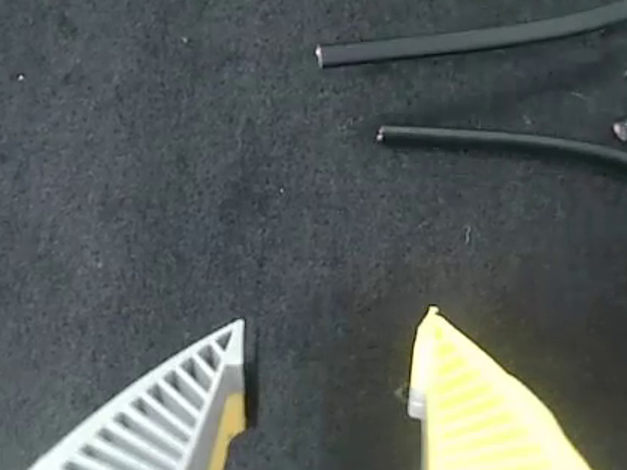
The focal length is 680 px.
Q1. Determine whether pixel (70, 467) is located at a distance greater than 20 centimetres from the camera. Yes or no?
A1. No.

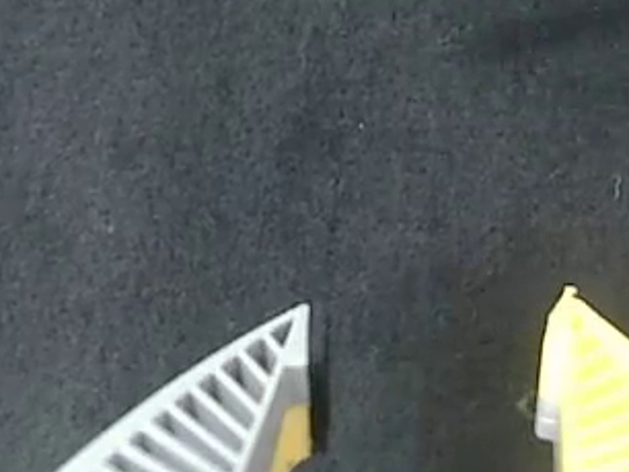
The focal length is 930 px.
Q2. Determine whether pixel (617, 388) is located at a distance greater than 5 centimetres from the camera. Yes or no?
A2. Yes.

